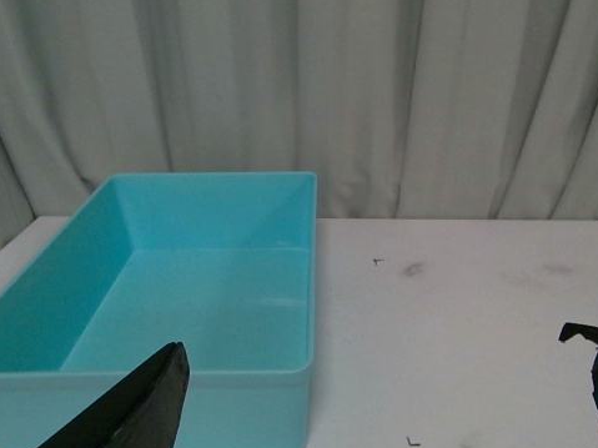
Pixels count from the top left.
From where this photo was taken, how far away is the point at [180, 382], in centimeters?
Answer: 9.9 centimeters
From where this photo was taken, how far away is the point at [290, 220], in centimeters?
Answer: 59.7 centimeters
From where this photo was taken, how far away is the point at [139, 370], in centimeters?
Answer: 9.0 centimeters
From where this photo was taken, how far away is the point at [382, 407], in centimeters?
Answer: 40.4 centimeters
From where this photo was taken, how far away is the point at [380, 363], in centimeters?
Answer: 44.7 centimeters
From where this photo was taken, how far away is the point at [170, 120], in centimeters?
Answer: 61.5 centimeters
